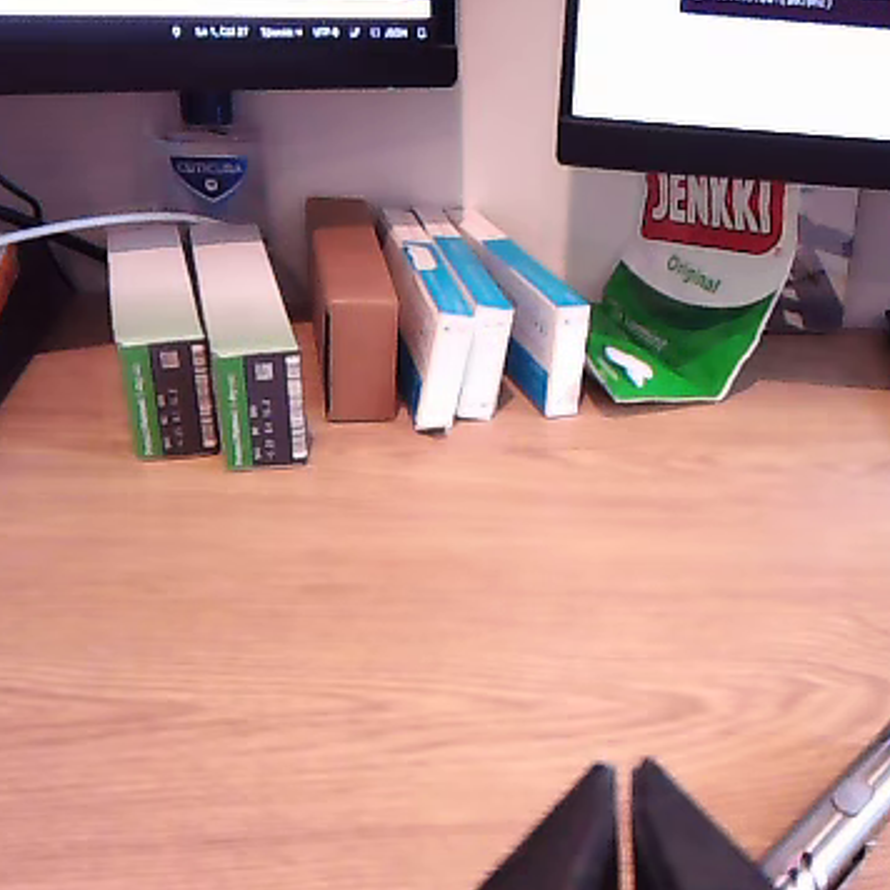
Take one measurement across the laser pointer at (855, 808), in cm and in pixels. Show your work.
Actual span ≈ 1.7 cm
Edge pixels: (827, 787), (882, 827)
Span in pixels = √((882 − 827)² + (827 − 787)²) = 68 px
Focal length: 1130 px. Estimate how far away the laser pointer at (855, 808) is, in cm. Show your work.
Distance = focal length × actual span / span in pixels = 1130 × 1.7 / 68 = 28.2 cm
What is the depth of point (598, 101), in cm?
45.6
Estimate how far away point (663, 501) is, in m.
0.45
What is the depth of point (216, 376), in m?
0.42
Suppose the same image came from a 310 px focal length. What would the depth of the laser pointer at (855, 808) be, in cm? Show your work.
Distance = focal length × actual span / span in pixels = 310 × 1.7 / 68 = 7.8 cm
